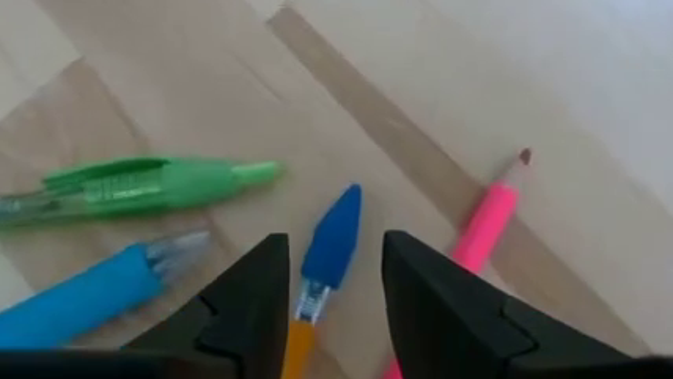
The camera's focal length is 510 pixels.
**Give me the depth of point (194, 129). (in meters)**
I'd estimate 0.133 m.

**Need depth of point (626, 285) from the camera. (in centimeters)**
Its depth is about 13.6 cm.

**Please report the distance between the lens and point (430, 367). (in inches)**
Estimated at 3.2 in.

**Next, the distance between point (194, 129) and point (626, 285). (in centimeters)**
Roughly 11.8 cm in a straight line.

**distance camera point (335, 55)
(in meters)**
About 0.139 m from the camera.

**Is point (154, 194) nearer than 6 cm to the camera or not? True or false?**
False.

